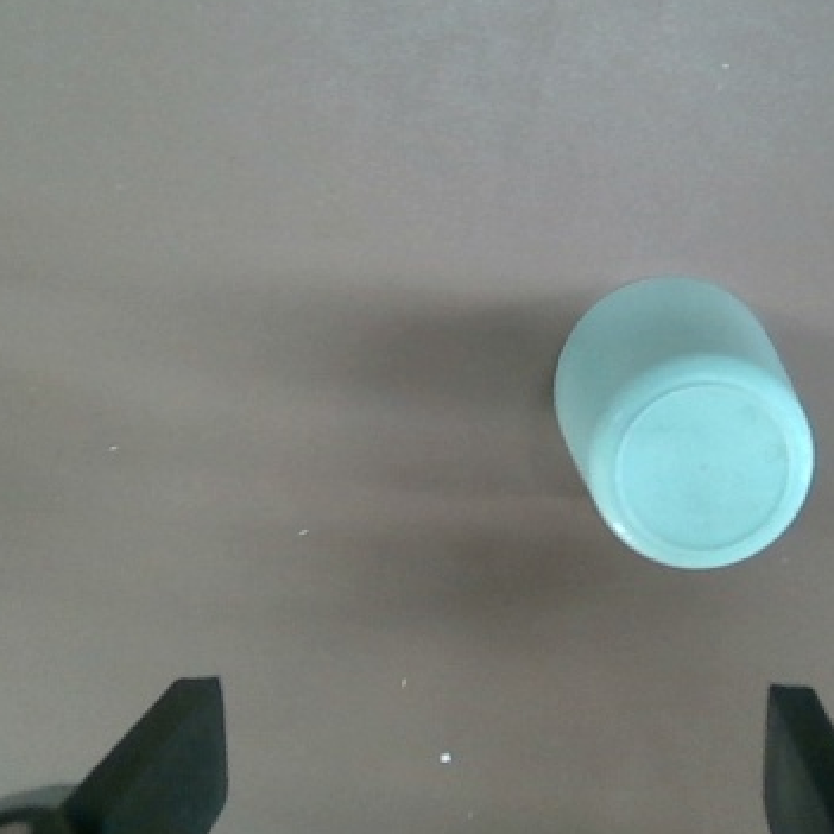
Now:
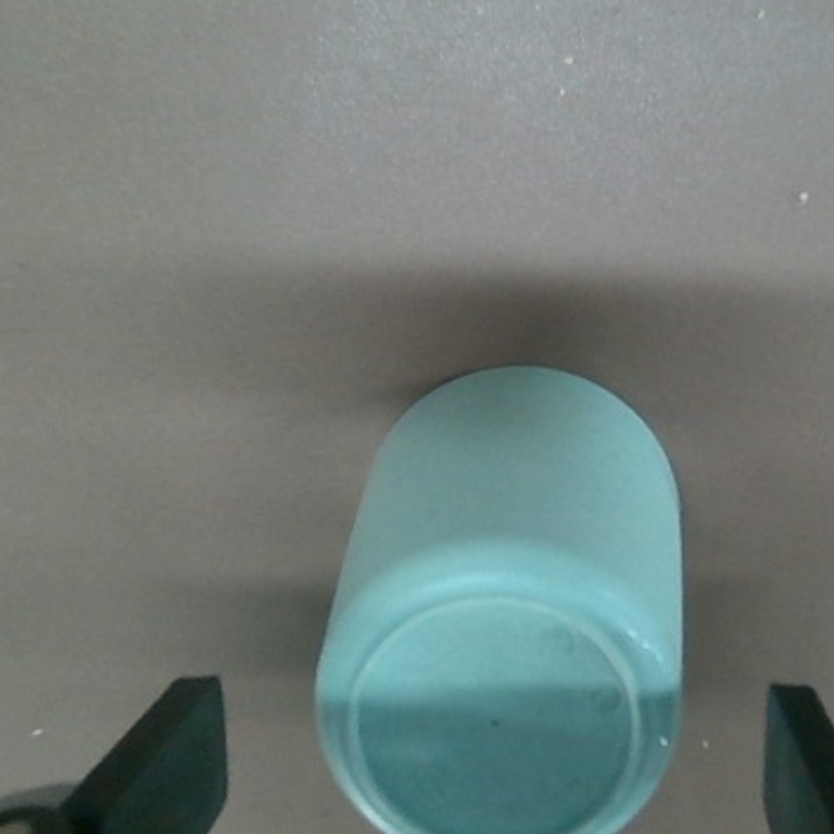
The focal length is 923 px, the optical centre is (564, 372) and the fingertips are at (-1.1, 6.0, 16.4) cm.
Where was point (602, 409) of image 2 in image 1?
[730, 301]
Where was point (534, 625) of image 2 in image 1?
[731, 405]
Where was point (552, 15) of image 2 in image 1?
[716, 34]
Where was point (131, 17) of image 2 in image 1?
[428, 21]
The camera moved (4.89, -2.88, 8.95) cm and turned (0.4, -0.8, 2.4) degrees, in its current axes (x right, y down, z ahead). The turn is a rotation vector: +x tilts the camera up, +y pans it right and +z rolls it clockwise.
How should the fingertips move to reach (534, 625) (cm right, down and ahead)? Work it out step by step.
In image 1: (731, 405)
Lens distortion: small
With the camera's turn undone = (731, 405) rotated by (-0.4, 0.8, -2.4) degrees = (746, 404)
Disparity in y = 404 - 625 = -221 px
Pixels from centre = 404 - 372 = 32 px
Depth = (focal length * move down - pixels from centre * move ahead) / disparity = (923 * (-2.88) - 32 * 8.95) / (-221) = (-2658.24 - 286.4) / (-221) = -2944.64 / (-221) = 13.3 cm
Right of the camera = (x - centre x) * depth / focal length = (534 - 564) * 13.3 / 923 = -0.4 cm
Down from the camera = (y - centre y) * depth / focal length = (625 - 372) * 13.3 / 923 = 3.6 cm
Offset = (right, down, depth) - fingertips = (-0.4, 3.6, 13.3) - (-1.1, 6.0, 16.4) = (0.7, -2.4, -3.1) cm
Between the fingers? no
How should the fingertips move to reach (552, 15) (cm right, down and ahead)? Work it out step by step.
In image 1: (716, 34)
Lens distortion: small
With the camera's turn undone = (716, 34) rotated by (-0.4, 0.8, -2.4) degrees = (715, 34)
Disparity in x = 715 - 552 = 163 px
Pixels from centre = 715 - 564 = 151 px
Depth = (focal length * move right - pixels from centre * move ahead) / disparity = (923 * 4.89 - 151 * 8.95) / 163 = (4513.47 - 1351.45) / 163 = 3162.02 / 163 = 19.4 cm
Right of the camera = (x - centre x) * depth / focal length = (552 - 564) * 19.4 / 923 = -0.3 cm
Down from the camera = (y - centre y) * depth / focal length = (15 - 372) * 19.4 / 923 = -7.5 cm
Offset = (right, down, depth) - fingertips = (-0.3, -7.5, 19.4) - (-1.1, 6.0, 16.4) = (0.8, -13.5, 3.0) cm
Between the fingers? no
